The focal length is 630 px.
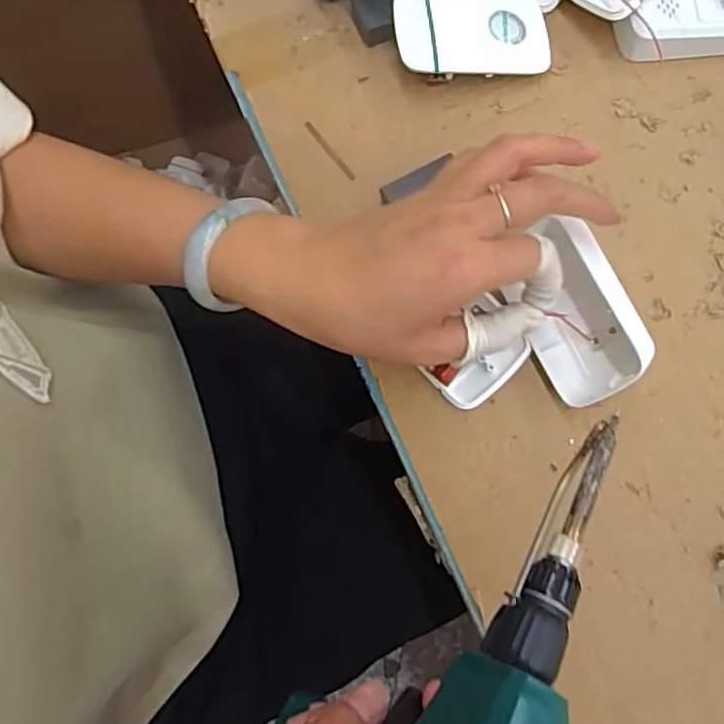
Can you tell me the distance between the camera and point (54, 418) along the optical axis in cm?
27.5

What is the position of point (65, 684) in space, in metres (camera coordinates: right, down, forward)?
(-0.106, 0.117, 0.272)

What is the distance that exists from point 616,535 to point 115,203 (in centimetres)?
31.2

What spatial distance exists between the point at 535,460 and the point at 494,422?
0.098 ft

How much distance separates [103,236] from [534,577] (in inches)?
10.31

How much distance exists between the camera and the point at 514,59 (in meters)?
0.356

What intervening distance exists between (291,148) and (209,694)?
357 mm

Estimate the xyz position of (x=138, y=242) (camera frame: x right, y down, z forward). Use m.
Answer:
(-0.110, -0.063, 0.336)

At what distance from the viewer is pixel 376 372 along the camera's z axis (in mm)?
364

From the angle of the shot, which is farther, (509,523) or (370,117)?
(370,117)

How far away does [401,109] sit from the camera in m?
0.378

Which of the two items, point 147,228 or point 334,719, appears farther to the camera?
point 147,228

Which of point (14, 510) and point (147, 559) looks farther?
point (147, 559)

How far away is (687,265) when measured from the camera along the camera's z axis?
342 millimetres

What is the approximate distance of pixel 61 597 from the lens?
272mm

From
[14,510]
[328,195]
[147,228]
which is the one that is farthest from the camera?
[328,195]

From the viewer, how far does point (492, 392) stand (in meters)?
0.343

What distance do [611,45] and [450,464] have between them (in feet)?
0.931

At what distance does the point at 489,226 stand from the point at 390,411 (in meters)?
0.135

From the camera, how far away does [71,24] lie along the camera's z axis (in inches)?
35.16

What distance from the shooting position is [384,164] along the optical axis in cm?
37.3

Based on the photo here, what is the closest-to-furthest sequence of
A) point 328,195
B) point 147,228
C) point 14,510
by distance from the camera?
point 14,510 < point 147,228 < point 328,195

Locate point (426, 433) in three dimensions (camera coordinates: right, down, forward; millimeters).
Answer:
(39, 38, 356)
